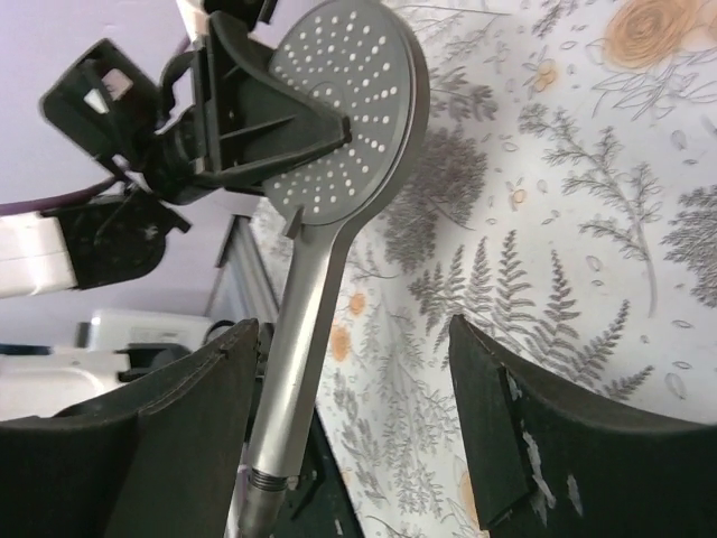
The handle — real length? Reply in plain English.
A ruler laid along the handle would read about 5.2 inches.
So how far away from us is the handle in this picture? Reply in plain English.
Looking through the camera, the handle is about 9.1 inches away.
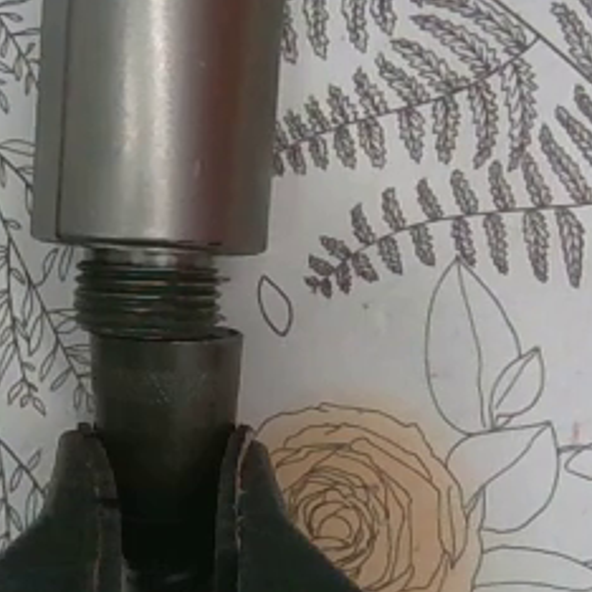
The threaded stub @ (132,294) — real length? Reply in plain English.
A ruler laid along the threaded stub @ (132,294) would read about 0.7 inches.
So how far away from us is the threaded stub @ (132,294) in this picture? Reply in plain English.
Looking through the camera, the threaded stub @ (132,294) is about 5.1 inches away.
